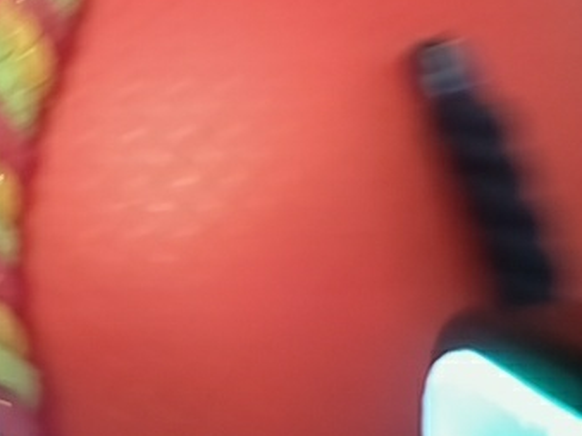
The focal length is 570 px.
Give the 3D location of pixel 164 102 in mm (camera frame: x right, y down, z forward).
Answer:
(-29, -27, 130)

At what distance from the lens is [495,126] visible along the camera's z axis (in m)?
0.128

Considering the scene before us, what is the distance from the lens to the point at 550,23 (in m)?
0.139

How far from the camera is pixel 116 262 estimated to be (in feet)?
0.422

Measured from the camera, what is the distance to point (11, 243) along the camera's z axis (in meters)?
0.121

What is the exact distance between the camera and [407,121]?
0.443 feet

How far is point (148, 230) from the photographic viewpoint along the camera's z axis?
129 millimetres

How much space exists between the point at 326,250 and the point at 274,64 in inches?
1.77

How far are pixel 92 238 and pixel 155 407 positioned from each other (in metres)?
0.041

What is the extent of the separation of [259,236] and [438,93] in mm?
51

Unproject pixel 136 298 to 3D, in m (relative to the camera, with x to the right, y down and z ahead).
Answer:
(-0.035, 0.019, 0.129)

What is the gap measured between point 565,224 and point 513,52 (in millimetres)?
42

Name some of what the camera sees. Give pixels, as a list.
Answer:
- navy rope (496, 192)
- multicolored rope (6, 192)

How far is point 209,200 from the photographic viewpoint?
0.429ft

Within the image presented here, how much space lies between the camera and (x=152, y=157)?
0.424 feet
